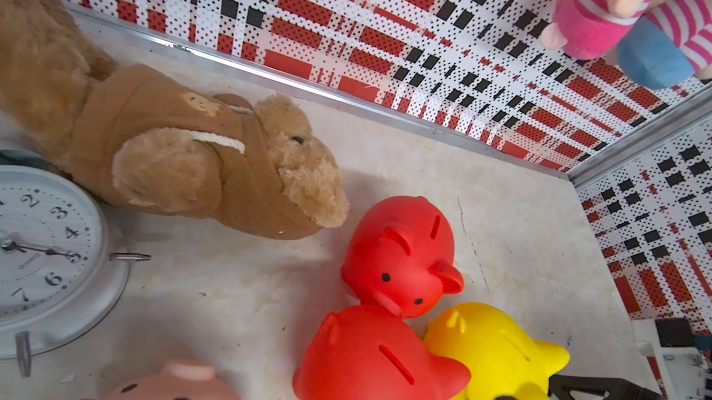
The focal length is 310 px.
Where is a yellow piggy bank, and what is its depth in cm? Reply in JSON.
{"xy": [474, 334], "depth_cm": 28.9}
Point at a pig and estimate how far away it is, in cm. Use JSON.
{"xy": [400, 271], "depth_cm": 26.7}
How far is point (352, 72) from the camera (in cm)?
48.8
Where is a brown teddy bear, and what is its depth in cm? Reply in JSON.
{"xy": [168, 150], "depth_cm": 16.8}
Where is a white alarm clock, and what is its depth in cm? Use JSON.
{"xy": [8, 273], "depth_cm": 19.3}
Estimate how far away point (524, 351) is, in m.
0.278
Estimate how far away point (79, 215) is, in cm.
22.1
